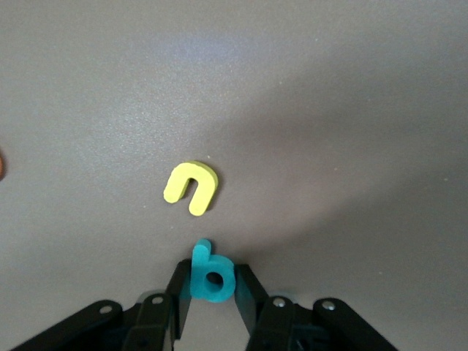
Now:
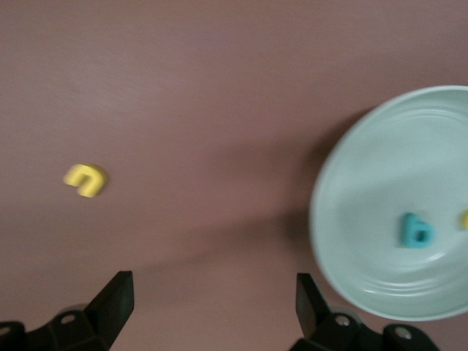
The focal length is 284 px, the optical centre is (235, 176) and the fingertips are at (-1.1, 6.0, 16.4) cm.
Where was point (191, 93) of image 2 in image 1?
out of view
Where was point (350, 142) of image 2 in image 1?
out of view
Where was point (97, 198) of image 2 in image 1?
[211, 215]
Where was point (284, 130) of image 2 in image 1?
out of view
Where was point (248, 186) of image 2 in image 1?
out of view
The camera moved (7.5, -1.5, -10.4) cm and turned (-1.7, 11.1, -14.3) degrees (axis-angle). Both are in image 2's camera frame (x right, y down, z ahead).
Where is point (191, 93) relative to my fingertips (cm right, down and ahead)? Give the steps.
In image 1: out of view, so can't triangulate
Estimated depth ≈ 22.9 cm
Right of the camera = (x - centre x) · depth / focal length = (191 - 235) · 22.9 / 284 = -3.5 cm
Down from the camera = (y - centre y) · depth / focal length = (93 - 176) · 22.9 / 284 = -6.7 cm
Offset = (right, down, depth) - fingertips = (-3.5, -6.7, 22.9) - (-1.1, 6.0, 16.4) = (-2.4, -12.7, 6.5) cm
Would the fingertips close on that exact spot? no
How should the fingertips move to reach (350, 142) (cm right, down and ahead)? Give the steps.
In image 1: out of view, so can't triangulate
Estimated depth ≈ 22.2 cm
Right of the camera = (x - centre x) · depth / focal length = (350 - 235) · 22.2 / 284 = 9.0 cm
Down from the camera = (y - centre y) · depth / focal length = (142 - 176) · 22.2 / 284 = -2.7 cm
Offset = (right, down, depth) - fingertips = (9.0, -2.7, 22.2) - (-1.1, 6.0, 16.4) = (10.1, -8.7, 5.8) cm
Would the fingertips close on that exact spot? no
